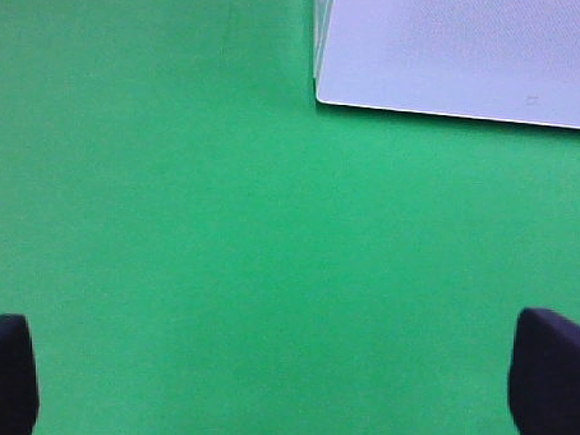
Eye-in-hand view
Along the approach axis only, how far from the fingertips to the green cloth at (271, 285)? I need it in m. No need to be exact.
0.27 m
